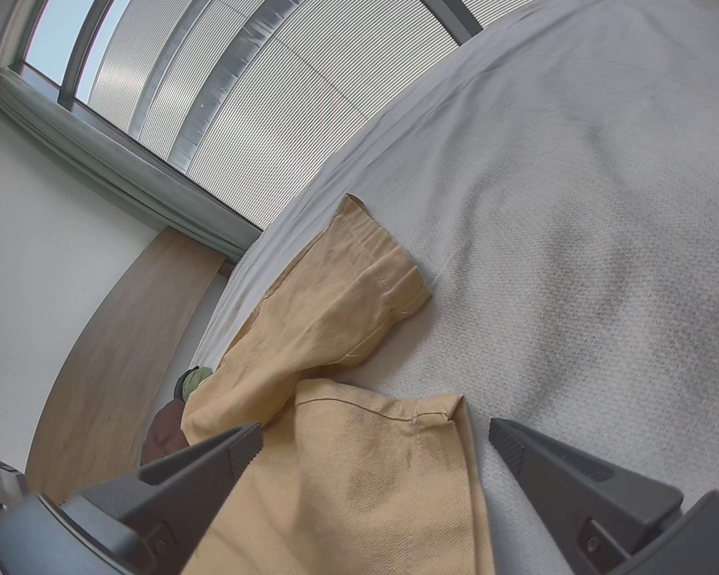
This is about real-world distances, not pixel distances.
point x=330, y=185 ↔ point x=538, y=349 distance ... 0.543 m
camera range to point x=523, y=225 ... 0.107 m
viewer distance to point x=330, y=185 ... 0.537 m
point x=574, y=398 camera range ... 0.058 m
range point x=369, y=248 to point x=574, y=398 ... 0.171 m
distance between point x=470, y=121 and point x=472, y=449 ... 0.286 m
